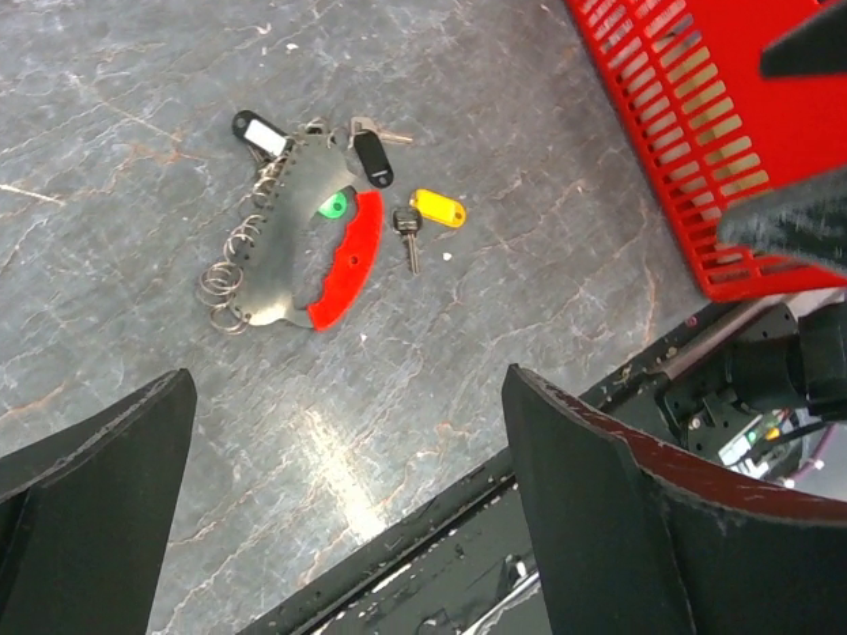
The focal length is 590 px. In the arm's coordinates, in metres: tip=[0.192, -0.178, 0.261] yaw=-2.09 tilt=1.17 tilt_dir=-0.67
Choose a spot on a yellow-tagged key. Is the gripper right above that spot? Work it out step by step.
Yellow-tagged key: pixel (437, 206)
Going straight down, the gripper lands at: (224, 437)
Gap right in the image ≈ 0.155 m
Gap up in the image ≈ 0.181 m
Image right, in the arm's axes = (cos(yaw), sin(yaw)) = (cos(-2.09), sin(-2.09)) = (-0.496, -0.868)
Image up, in the arm's axes = (-sin(yaw), cos(yaw)) = (0.868, -0.496)
Move = gap right * image right + gap up * image up = 0.155 * (-0.496, -0.868) + 0.181 * (0.868, -0.496) = (0.080, -0.224) m
Goal = tip + move = (0.192, -0.178) + (0.080, -0.224) = (0.272, -0.402) m
Distance to move = sqrt(0.080^2 + (-0.224)^2) = 0.238 m
Lined up (within 0.02 m)? 0.238 >= 0.02, so no
